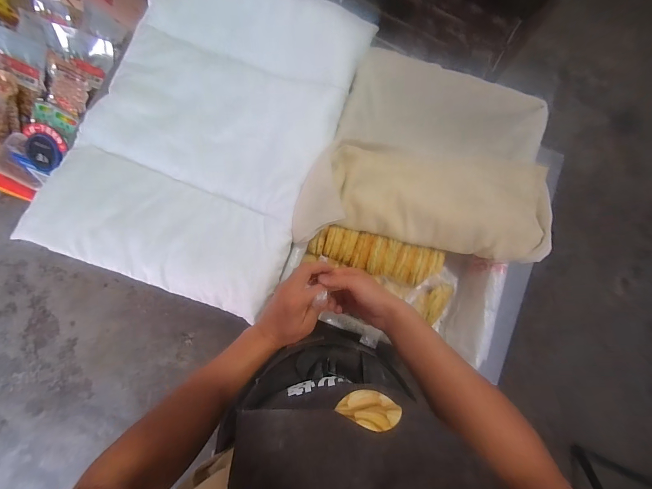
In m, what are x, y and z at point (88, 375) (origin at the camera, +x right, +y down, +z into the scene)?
(-1.166, 0.647, 1.499)

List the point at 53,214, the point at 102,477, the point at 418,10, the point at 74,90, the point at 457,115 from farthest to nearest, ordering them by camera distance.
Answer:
the point at 418,10 > the point at 74,90 > the point at 457,115 > the point at 53,214 > the point at 102,477

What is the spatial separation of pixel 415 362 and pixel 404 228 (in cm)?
28.4

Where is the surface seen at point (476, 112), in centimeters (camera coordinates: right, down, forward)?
(34.1, -29.9, 68.9)

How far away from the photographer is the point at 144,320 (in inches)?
59.71

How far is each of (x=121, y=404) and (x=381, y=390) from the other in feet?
5.596

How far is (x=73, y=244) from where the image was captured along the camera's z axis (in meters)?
0.572

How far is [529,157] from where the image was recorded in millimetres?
664

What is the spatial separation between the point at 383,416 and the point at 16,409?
2062 mm

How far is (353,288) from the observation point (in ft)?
1.521

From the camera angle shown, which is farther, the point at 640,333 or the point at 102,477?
the point at 640,333

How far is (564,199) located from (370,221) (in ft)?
5.537

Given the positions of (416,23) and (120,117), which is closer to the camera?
(120,117)

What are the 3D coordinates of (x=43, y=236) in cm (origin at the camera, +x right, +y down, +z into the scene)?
(-52.7, -1.5, 56.9)

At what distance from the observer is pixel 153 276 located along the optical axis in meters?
0.591

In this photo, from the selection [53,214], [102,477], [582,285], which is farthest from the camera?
[582,285]

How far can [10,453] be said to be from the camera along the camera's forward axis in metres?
1.492

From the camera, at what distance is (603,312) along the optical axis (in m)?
1.453

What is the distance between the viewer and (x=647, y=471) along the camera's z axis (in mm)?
1433

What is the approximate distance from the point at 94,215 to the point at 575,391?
205.6 cm

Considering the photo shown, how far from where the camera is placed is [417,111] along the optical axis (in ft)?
2.361

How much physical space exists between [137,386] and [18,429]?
1.982 feet

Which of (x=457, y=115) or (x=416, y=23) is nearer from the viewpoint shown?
(x=457, y=115)
